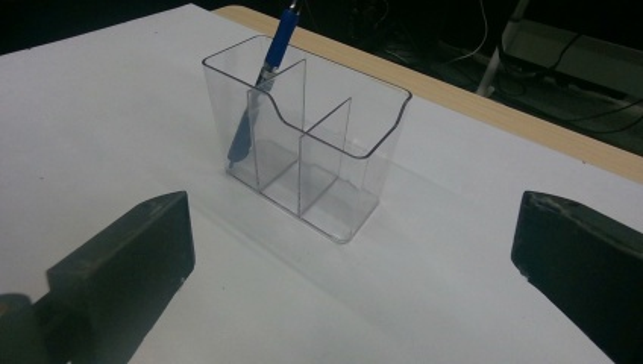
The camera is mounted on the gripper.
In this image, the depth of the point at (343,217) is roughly 23 centimetres.
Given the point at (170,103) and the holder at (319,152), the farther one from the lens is the point at (170,103).
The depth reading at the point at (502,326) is 21 centimetres.
